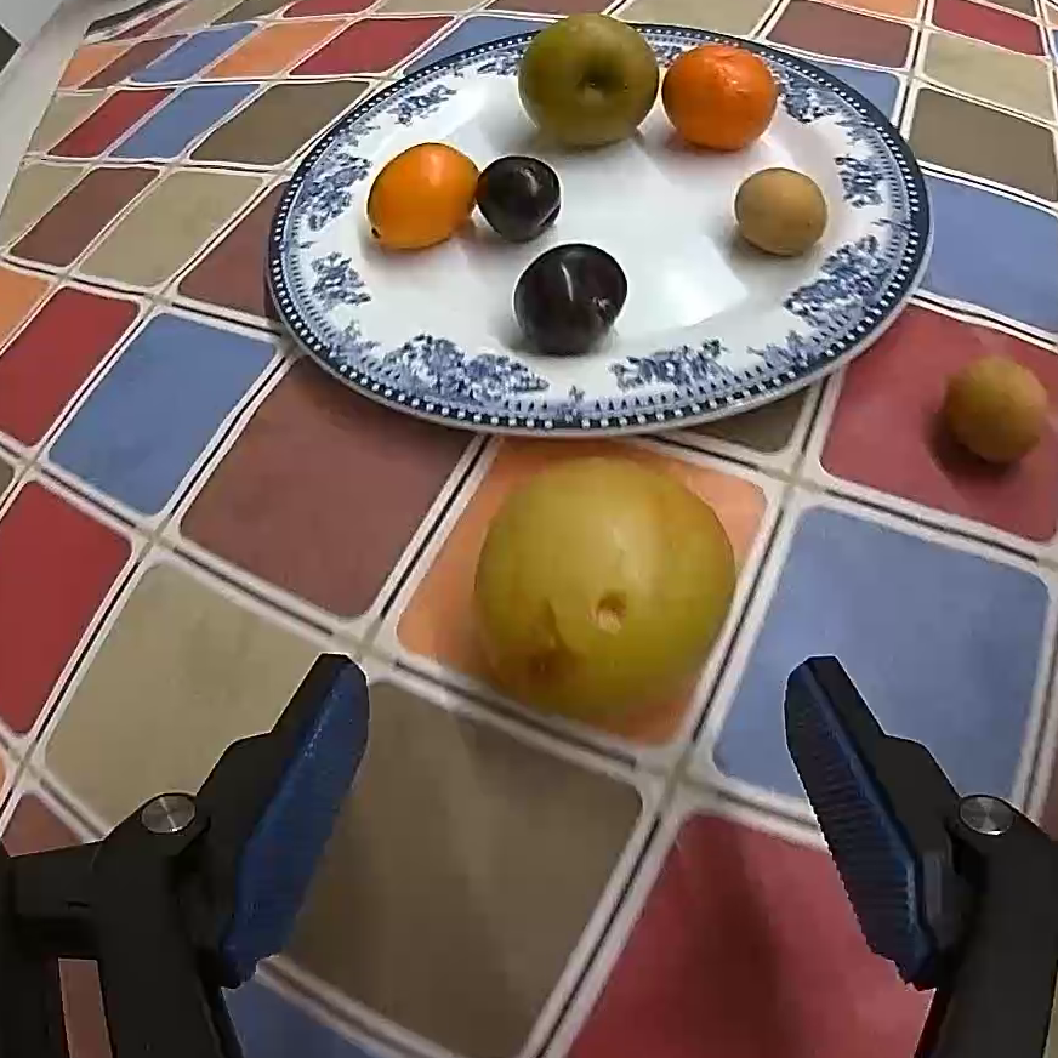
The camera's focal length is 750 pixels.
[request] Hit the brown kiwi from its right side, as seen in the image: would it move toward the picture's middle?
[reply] Yes
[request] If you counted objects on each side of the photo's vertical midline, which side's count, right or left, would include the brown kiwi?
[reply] Right
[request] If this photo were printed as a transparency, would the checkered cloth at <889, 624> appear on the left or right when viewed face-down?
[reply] Left
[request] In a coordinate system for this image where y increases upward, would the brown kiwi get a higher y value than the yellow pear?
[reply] Yes
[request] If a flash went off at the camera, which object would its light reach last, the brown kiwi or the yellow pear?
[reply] The brown kiwi
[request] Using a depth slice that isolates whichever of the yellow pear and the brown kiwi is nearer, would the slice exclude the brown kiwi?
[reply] Yes
